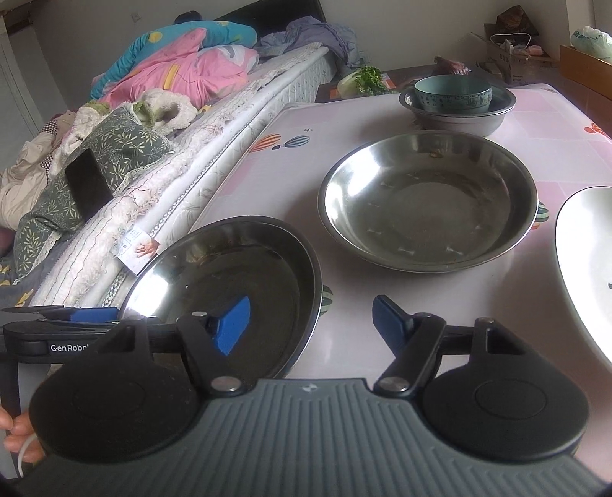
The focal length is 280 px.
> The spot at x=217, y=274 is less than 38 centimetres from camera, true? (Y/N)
Y
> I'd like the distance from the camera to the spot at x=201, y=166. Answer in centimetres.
around 52.4 centimetres
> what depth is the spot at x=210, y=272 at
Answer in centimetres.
around 27.6 centimetres
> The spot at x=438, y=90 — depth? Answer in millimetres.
around 376 millimetres
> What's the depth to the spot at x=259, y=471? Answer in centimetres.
around 3.3 centimetres
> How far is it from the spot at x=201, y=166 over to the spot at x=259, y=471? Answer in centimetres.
around 55.8 centimetres
